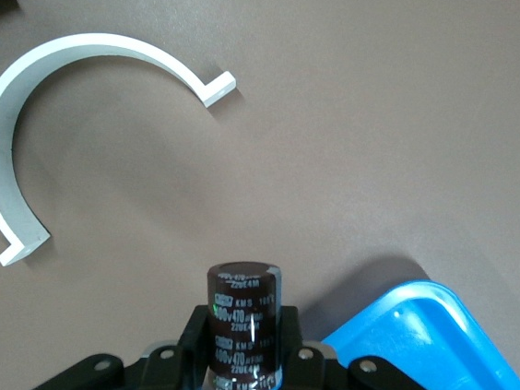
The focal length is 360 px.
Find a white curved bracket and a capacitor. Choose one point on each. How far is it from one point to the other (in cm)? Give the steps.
White curved bracket: pixel (19, 225), depth ≈ 25.2 cm
Capacitor: pixel (242, 288), depth ≈ 12.7 cm
Difference in the image plane ≈ 16.8 cm
Depth difference = 25.2 - 12.7 = 12.5 cm
Total distance = √(difference in the image plane² + depth difference²) = √(16.8² + 12.5²) = 20.9 cm
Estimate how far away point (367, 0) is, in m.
0.246
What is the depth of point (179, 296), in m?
0.272
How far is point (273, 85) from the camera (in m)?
0.252
